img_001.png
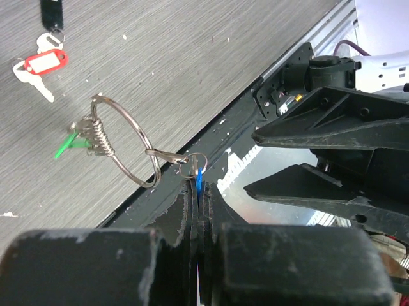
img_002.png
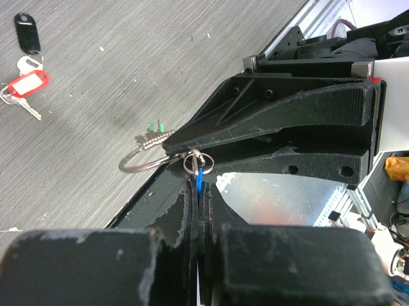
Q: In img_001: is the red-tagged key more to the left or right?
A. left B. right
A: A.
